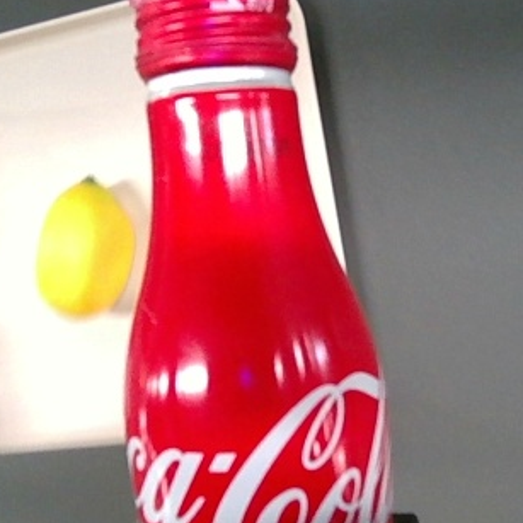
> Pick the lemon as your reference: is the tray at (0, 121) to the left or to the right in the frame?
left
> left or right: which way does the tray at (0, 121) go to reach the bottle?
right
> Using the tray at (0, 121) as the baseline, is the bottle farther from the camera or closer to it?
closer
